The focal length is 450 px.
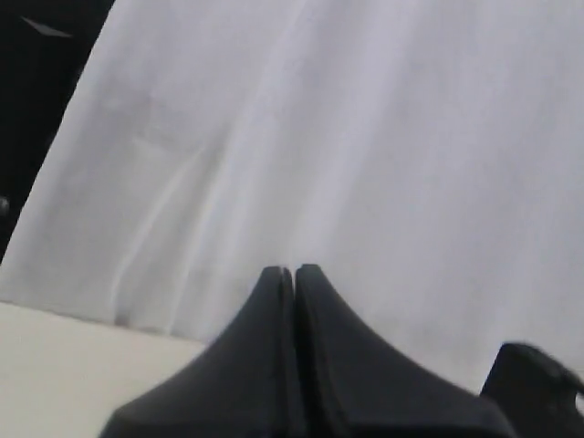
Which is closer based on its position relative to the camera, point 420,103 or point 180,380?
point 180,380

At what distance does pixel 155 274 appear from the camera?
25.48 inches

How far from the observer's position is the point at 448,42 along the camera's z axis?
647mm

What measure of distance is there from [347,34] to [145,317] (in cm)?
50.0

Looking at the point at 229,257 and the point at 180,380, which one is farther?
the point at 229,257

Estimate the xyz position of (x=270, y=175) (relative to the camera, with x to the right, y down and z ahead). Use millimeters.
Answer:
(-28, -33, 642)

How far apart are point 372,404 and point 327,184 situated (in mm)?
603

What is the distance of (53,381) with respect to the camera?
537mm

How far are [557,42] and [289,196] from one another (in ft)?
1.51

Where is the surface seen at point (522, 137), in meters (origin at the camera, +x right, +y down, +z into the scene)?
(0.354, -0.094, 0.692)

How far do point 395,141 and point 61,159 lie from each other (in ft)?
1.49

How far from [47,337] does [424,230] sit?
0.56 metres

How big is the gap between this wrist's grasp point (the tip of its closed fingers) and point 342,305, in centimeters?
3.1

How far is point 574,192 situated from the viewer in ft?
2.38

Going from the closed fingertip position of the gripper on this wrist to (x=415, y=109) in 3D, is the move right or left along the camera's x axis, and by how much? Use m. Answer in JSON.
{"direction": "right", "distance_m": 0.181}

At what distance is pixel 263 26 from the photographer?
1.971 feet

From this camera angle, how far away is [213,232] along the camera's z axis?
25.33 inches

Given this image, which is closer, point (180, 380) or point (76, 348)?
point (180, 380)

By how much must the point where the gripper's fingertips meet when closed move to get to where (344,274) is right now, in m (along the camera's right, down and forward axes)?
(0.081, 0.083, 0.565)

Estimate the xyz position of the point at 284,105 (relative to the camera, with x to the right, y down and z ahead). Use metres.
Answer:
(-0.008, -0.130, 0.626)

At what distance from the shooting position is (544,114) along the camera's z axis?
69.2 cm

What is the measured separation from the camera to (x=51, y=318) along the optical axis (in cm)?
64.7

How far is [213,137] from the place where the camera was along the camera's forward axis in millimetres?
623

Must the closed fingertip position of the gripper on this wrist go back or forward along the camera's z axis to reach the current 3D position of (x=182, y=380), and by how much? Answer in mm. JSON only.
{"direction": "back", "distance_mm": 54}

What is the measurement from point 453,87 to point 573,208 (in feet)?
0.95
